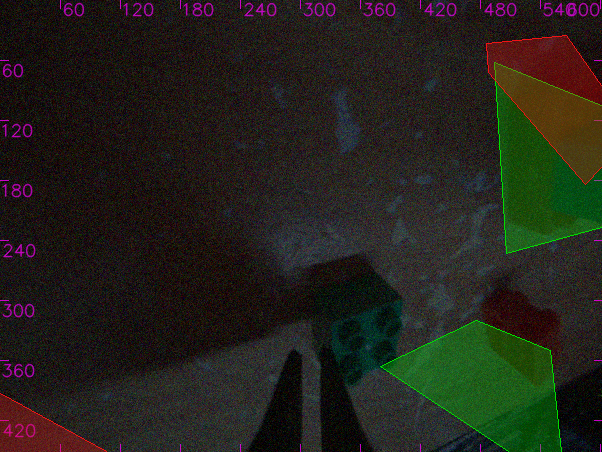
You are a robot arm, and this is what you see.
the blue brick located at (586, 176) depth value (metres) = 0.10
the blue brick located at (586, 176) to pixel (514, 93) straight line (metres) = 0.04
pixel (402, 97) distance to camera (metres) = 0.09
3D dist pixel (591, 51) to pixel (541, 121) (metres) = 0.06
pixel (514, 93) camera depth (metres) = 0.11
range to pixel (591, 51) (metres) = 0.12
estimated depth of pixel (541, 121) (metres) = 0.10
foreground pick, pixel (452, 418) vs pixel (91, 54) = pixel (91, 54)
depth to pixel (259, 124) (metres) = 0.07
